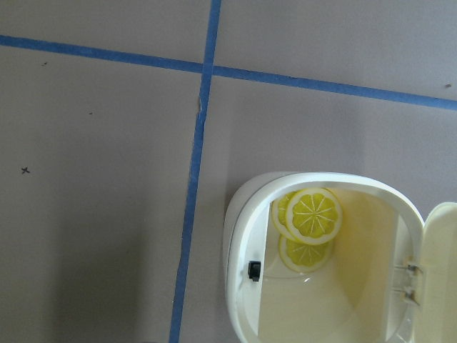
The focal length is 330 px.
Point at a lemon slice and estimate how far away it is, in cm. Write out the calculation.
Location: (313, 211)
Opposite edges: (285, 216), (341, 216)
Size in pixels = 341 - 285 = 56 px
True size ≈ 5.7 cm
Distance from the camera = focal length * true size / size in pixels = 330 * 5.7 / 56 = 33.6 cm
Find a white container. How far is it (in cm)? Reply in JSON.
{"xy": [386, 286], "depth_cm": 23.5}
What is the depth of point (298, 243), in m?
0.34
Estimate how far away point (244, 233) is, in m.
0.21
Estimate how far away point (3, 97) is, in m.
0.32
